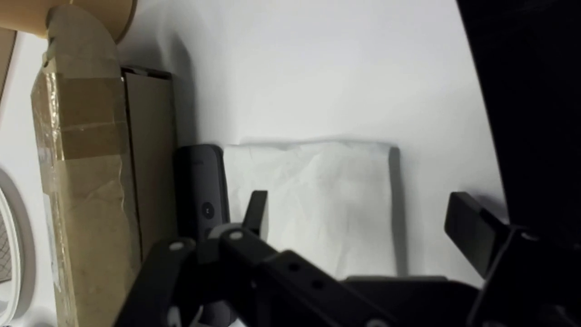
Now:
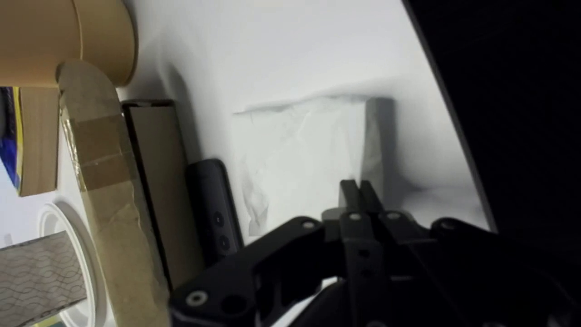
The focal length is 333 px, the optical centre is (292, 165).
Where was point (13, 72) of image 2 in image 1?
out of view
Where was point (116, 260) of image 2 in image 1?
[88, 244]
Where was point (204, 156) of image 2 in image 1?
[200, 140]
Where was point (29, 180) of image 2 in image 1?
out of view
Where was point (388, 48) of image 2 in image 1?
[438, 64]
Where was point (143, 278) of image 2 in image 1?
[117, 266]
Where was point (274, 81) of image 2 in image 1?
[301, 75]
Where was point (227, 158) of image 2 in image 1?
[228, 146]
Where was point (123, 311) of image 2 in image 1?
[87, 302]
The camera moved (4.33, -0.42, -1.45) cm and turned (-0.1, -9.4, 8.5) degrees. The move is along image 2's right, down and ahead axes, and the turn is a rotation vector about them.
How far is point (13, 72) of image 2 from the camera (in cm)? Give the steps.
Same point in image 1: out of view, so can't triangulate
Estimated depth ≈ 26.6 cm
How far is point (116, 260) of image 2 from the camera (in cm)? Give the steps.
Same point in image 1: (88, 244)
Lens distortion: small
With the camera's turn undone = (88, 244) rotated by (0.1, 9.4, -8.5) degrees = (169, 260)
Disparity in x = 169 − 116 = 53 px
Pixels from centre = 169 − 292 = -123 px
Depth = (focal length × move right − pixels from centre × move ahead) / disparity = (333 × 4.33 − (-123) × (-1.45)) / 53 = (1441.89 − 178.35) / 53 = 1263.54 / 53 = 23.8 cm
